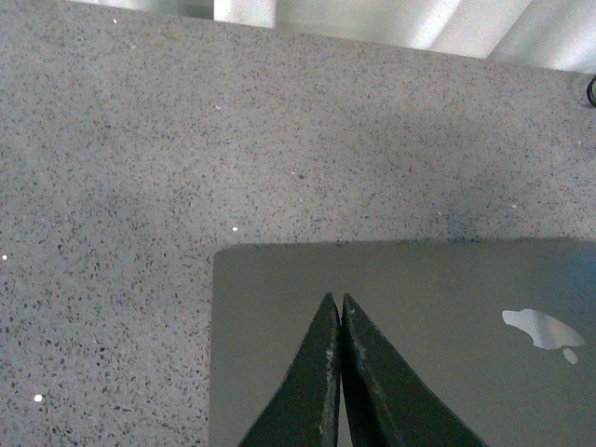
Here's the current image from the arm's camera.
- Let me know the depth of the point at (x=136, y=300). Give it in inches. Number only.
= 8.7
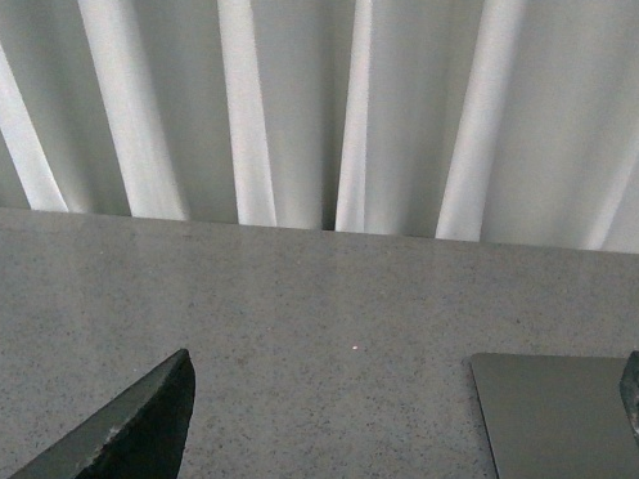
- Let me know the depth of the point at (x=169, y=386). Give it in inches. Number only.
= 3.4
